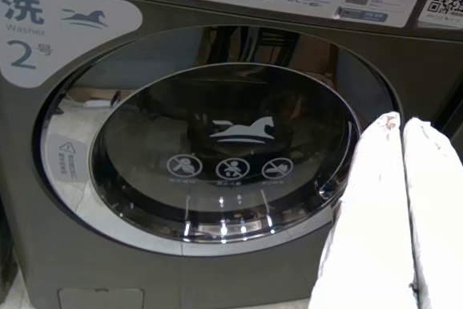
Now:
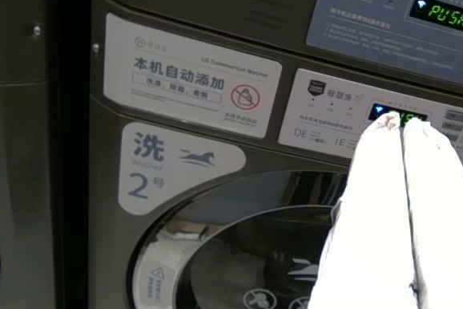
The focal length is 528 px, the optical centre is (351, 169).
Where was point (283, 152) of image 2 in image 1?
[185, 6]
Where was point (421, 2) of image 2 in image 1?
out of view
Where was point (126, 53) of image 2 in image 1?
out of view
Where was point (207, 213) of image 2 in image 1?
[114, 77]
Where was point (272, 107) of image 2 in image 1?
out of view
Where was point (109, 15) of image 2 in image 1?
out of view
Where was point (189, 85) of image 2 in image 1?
out of view
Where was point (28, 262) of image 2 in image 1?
out of view
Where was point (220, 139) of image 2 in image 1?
out of view
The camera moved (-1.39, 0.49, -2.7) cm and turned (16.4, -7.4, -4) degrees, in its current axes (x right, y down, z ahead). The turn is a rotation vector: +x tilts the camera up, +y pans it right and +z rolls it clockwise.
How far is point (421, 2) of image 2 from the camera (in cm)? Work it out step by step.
Same point in image 1: out of view, so can't triangulate
Depth by eye ≈ 54.6 cm
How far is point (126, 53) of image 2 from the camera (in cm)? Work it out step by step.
Same point in image 1: out of view, so can't triangulate
Depth by eye ≈ 56.8 cm
